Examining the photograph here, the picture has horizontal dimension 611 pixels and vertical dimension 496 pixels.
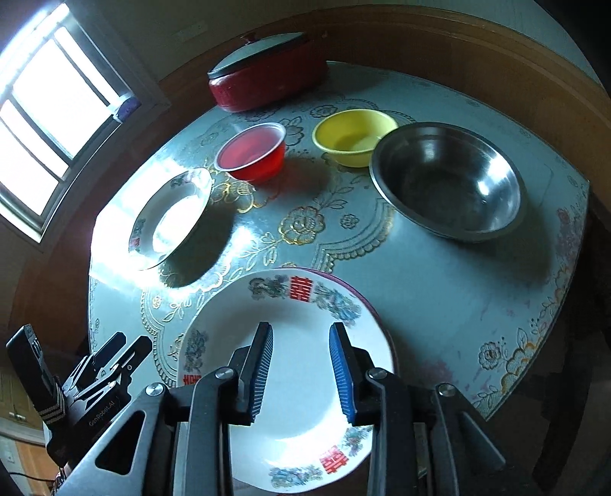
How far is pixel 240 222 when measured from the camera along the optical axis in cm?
30.5

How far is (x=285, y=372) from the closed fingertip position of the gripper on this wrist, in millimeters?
92

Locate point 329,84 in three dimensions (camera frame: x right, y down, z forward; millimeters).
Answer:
(72, -436, 446)

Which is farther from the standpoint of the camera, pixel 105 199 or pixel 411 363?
pixel 105 199

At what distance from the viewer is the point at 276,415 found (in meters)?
0.18

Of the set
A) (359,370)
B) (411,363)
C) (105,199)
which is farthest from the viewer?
(105,199)

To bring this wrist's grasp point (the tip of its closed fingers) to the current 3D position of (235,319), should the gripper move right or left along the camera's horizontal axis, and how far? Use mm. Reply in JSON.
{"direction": "left", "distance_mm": 66}

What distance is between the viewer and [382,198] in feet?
0.82

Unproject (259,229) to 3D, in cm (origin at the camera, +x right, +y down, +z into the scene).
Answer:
(-5.1, -4.3, 28.9)

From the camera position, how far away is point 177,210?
37.7cm

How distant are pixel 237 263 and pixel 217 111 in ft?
1.88

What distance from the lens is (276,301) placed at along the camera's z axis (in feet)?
0.70

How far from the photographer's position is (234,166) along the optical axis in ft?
1.08

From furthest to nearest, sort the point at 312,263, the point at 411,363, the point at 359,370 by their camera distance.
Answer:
the point at 312,263 → the point at 411,363 → the point at 359,370

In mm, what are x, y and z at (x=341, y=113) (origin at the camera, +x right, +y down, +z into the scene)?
(62, -222, 293)

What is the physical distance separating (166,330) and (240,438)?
0.17 meters

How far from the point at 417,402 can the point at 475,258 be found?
191mm

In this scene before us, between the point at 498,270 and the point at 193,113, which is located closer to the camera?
the point at 498,270

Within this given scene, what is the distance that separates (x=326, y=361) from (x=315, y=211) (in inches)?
6.62

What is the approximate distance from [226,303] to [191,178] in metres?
0.26

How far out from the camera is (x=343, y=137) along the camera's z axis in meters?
0.31

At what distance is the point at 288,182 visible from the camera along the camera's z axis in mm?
311

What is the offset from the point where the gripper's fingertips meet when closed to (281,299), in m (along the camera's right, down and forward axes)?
(-0.018, -0.004, 0.083)

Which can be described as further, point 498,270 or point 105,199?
point 105,199

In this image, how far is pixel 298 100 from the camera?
1.444 ft

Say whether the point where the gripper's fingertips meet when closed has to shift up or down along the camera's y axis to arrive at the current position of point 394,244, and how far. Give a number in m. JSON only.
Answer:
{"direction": "up", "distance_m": 0.055}

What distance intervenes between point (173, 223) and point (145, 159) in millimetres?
1090
